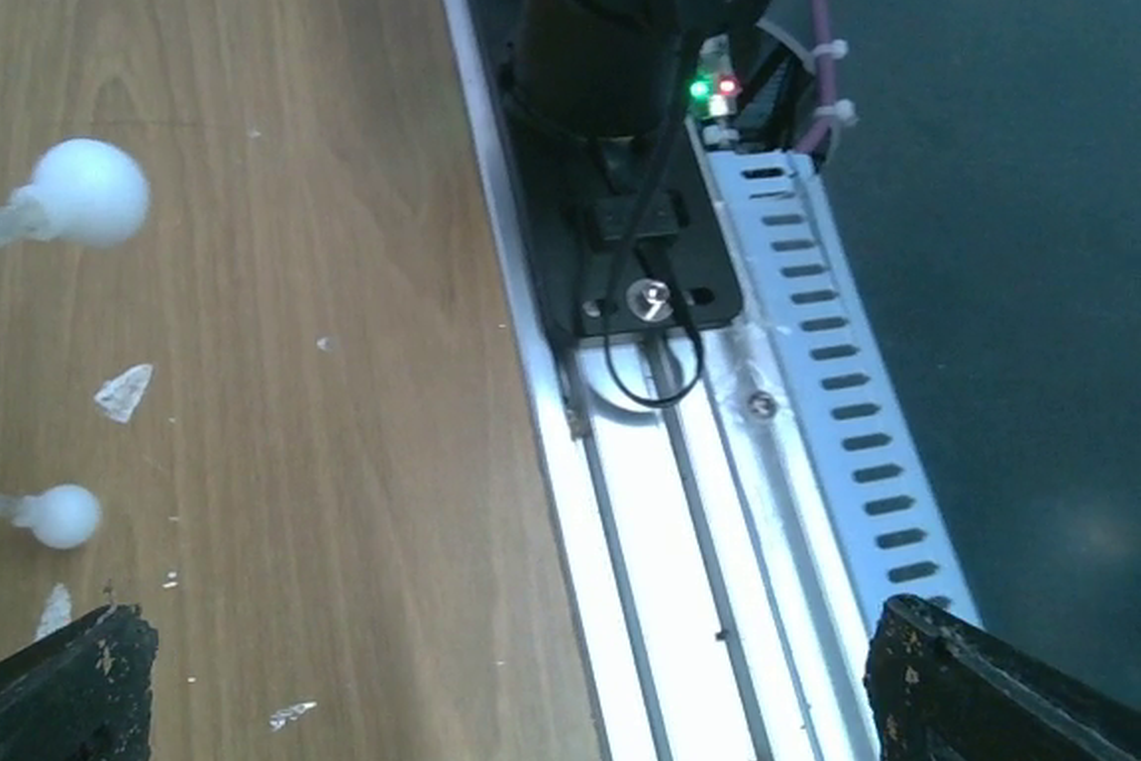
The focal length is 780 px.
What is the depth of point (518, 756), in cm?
21.2
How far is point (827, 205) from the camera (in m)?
0.301
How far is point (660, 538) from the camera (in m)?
0.244
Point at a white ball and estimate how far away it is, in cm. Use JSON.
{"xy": [64, 514], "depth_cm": 21.0}
